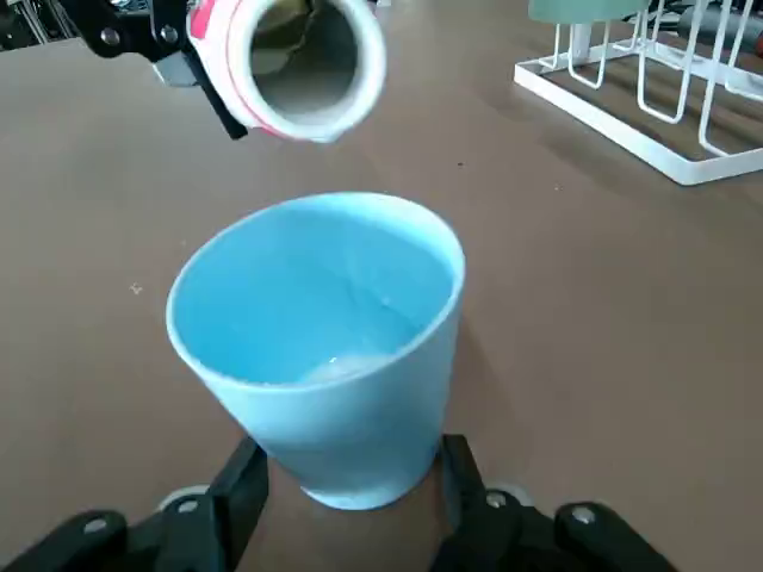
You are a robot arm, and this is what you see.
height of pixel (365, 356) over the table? Measured up from the table, pixel (365, 356) is at 1.7 cm.
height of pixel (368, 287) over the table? Measured up from the table, pixel (368, 287) is at 5.0 cm.
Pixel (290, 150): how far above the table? Measured up from the table, pixel (290, 150) is at 0.0 cm.
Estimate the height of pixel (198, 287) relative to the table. Measured up from the table, pixel (198, 287) is at 7.8 cm.
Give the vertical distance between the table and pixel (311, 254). Measured up from the table, pixel (311, 254) is at 6.6 cm.
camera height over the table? The camera is 15.5 cm above the table.
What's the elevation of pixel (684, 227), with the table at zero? Pixel (684, 227) is 0.0 cm above the table.
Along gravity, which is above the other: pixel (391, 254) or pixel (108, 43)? Of pixel (391, 254) and pixel (108, 43), pixel (108, 43) is higher.
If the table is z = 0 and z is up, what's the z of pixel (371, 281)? Relative to the table, the height of pixel (371, 281) is 5.3 cm.
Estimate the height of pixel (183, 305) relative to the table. Relative to the table, the height of pixel (183, 305) is 8.0 cm.
